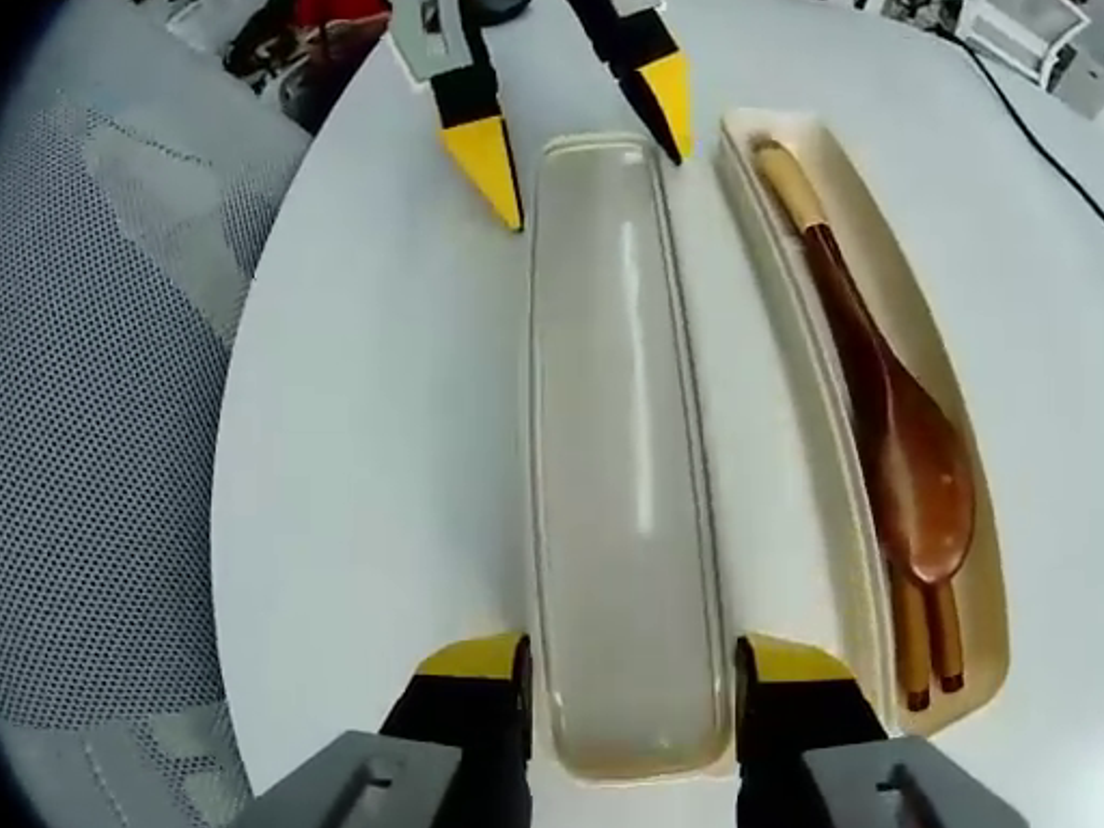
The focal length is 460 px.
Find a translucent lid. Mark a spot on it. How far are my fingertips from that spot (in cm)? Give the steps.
Where the fingertips would meet: pixel (657, 624), depth ≈ 12.8 cm
Translucent lid: pixel (630, 635), depth ≈ 11.9 cm
Ahead = object depth − fingertip depth = 11.9 − 12.8 = -0.9 cm
Right of the fingertips ≈ -0.8 cm
Down from the fingertips ≈ -0.1 cm
Straight-line distance = √(ahead² + right² + down²) = √((-0.9)² + (-0.8)² + (-0.1)²) = 1.2 cm
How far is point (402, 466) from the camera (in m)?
0.137
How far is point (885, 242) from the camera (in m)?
0.136
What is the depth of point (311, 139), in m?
0.203
